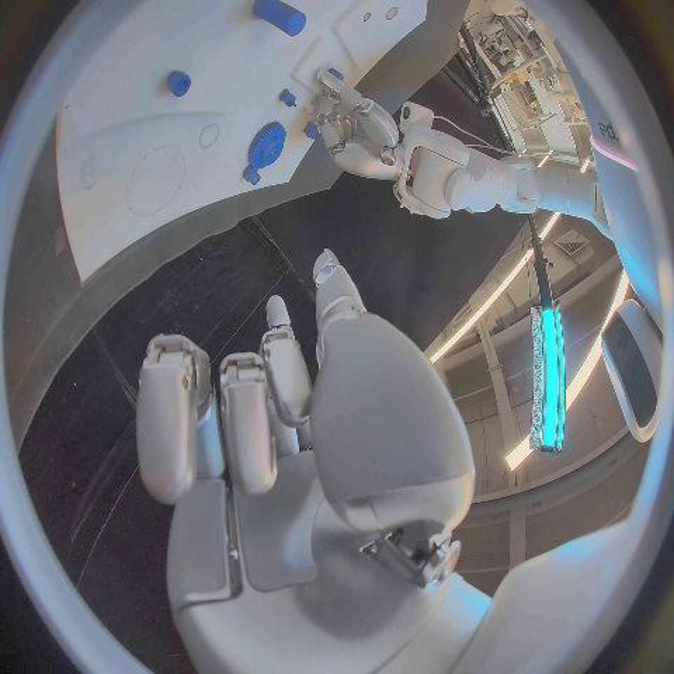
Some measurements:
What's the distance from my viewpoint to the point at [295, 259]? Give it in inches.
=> It's roughly 39.3 inches from the lens.
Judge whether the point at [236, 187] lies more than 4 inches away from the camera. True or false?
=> True.
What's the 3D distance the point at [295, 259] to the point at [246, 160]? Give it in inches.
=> My estimate is 31.8 inches.
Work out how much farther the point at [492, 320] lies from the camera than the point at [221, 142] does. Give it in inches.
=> Around 88.3 inches deeper.
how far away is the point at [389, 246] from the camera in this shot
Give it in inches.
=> Somewhere near 39.9 inches.
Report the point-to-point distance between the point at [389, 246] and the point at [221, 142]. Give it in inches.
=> About 40.0 inches apart.
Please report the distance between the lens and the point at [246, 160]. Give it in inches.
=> About 8.1 inches.
